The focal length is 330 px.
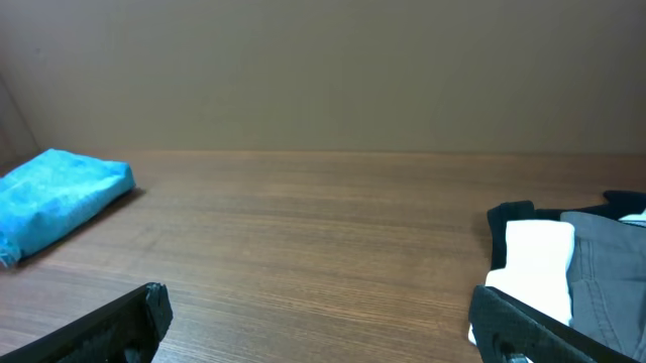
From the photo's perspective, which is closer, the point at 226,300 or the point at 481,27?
the point at 226,300

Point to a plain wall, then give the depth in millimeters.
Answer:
[323,71], 570 millimeters

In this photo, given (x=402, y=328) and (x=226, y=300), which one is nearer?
(x=402, y=328)

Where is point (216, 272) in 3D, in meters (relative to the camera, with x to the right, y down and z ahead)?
(-0.119, 0.107, 0.376)

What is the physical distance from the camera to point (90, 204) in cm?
50.5

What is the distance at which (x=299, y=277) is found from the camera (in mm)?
355

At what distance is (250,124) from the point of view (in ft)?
2.19

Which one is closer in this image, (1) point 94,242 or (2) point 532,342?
(2) point 532,342

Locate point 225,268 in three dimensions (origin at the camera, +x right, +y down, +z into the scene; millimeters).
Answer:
(-110, 103, 381)

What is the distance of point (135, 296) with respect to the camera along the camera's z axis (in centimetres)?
8.0

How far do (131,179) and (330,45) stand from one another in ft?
1.36

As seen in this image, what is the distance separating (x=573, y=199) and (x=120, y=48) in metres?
0.83

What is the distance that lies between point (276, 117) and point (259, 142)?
71mm

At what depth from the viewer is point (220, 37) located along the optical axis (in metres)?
0.59

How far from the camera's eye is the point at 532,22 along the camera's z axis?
17.87 inches

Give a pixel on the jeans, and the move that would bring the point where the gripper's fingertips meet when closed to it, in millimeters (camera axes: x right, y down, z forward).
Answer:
[56,197], offset (-400, -9, 397)

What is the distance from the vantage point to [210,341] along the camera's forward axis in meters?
0.30

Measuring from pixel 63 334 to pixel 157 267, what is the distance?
37.2 cm

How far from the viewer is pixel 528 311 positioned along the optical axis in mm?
74
